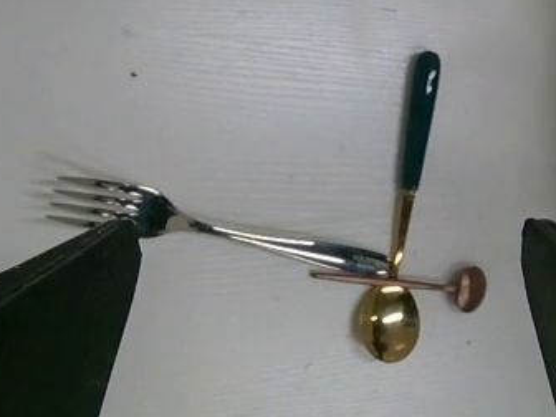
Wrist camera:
| fingers to the small copper spoon @ [416, 282] forward along the gripper's pointing direction | 4.4 inches |
| required lateral move for the small copper spoon @ [416, 282] | Right |
| gripper lateral delta to the green-handled gold spoon @ [414, 153] | Right by 1.7 inches |
| left/right shift for the silver fork @ [214, 230] | Left by 2.6 inches |
